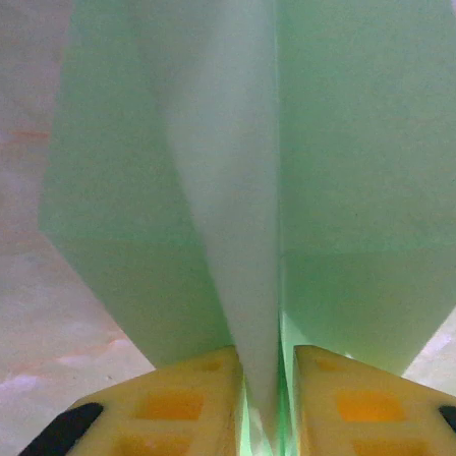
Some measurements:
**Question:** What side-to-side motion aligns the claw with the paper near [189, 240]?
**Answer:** Close to 1.4 centimeters to the left.

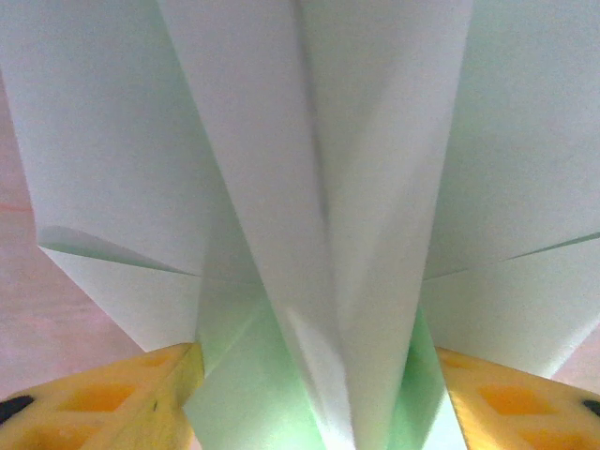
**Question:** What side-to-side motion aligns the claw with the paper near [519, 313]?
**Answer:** Close to 4.9 centimeters to the right.

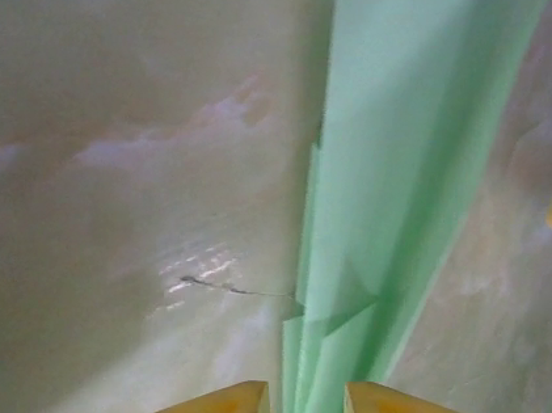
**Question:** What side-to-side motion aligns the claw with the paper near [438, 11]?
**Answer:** Close to 3.6 centimeters to the right.

